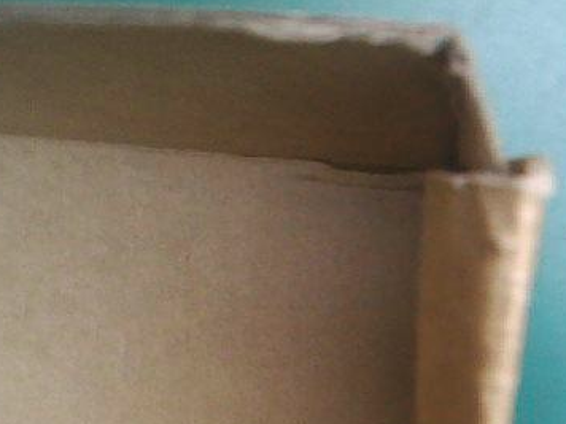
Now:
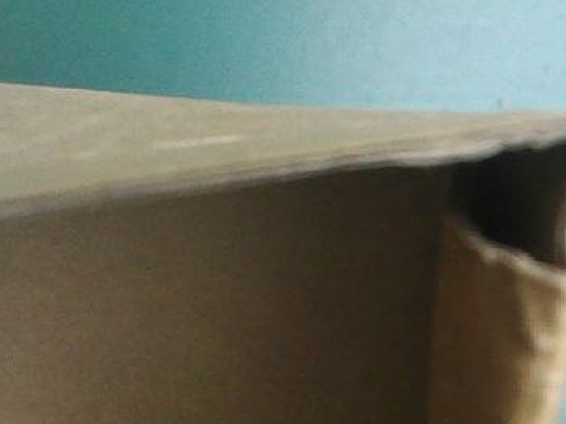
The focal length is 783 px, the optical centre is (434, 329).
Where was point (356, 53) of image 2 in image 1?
out of view
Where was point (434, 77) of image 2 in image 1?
out of view
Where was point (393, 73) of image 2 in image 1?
out of view
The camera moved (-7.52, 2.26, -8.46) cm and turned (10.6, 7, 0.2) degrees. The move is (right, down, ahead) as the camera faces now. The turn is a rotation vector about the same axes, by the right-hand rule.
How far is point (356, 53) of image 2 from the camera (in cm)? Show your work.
Same point in image 1: out of view, so can't triangulate
Estimated depth ≈ 24.4 cm
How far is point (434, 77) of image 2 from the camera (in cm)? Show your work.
Same point in image 1: out of view, so can't triangulate
Estimated depth ≈ 24.6 cm
